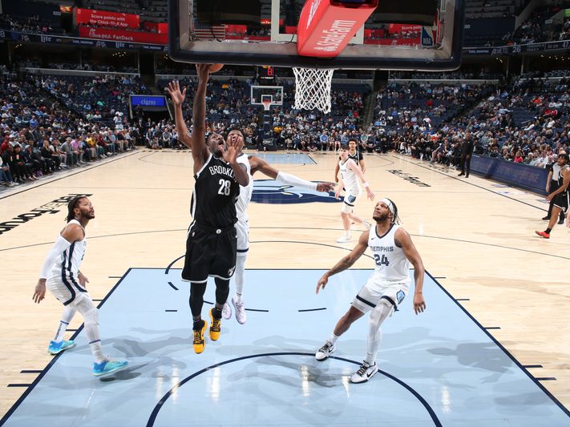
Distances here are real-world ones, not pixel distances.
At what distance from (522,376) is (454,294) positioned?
231 cm

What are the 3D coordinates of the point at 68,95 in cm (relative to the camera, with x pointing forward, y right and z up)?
(3586, -1487, 810)

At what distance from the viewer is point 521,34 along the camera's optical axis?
1438 inches

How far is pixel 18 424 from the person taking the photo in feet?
13.1

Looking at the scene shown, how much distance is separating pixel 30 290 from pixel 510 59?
134ft

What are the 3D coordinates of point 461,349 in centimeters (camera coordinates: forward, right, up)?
(539, 185, -143)

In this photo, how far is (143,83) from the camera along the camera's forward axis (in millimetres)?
41037

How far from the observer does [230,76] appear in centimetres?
4009

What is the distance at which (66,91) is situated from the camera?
1424 inches

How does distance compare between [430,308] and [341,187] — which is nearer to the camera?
[430,308]

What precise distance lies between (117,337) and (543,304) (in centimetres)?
536

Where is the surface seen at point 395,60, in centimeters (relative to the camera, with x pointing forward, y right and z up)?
(520, 112, 155)

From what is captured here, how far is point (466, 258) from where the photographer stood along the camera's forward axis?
29.3 ft

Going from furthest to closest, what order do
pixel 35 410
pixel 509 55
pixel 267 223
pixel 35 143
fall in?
pixel 509 55 > pixel 35 143 > pixel 267 223 > pixel 35 410

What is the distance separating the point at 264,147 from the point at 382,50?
25.8 metres

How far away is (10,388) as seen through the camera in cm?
455

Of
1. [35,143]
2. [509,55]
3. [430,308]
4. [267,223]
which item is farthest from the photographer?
[509,55]

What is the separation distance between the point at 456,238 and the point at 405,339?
522cm

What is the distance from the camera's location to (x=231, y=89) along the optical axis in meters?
38.8

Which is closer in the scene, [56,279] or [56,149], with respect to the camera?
[56,279]

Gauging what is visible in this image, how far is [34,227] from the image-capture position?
10546mm

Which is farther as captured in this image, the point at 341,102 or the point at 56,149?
the point at 341,102

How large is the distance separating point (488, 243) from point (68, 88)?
33758 millimetres
